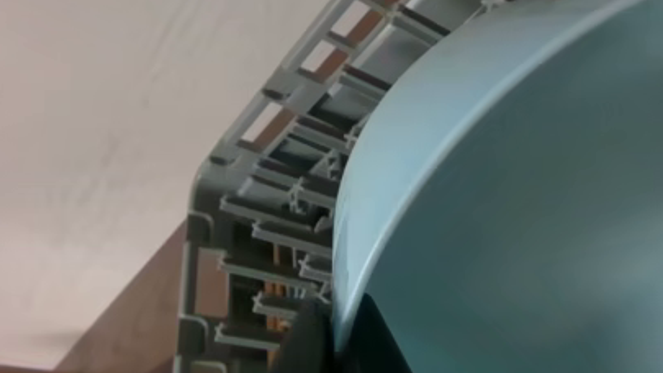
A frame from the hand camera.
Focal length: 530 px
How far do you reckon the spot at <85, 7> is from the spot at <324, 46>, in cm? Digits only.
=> 25.5
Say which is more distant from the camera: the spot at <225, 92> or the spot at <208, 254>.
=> spot at <225, 92>
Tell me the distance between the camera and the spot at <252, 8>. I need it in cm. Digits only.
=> 49.7
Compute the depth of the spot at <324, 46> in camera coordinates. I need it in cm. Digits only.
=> 38.6
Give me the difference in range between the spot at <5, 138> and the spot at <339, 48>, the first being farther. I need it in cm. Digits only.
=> 24.9
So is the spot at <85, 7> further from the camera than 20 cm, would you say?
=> yes
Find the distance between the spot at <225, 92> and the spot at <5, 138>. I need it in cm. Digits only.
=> 27.7
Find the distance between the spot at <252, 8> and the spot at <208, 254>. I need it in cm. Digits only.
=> 23.3
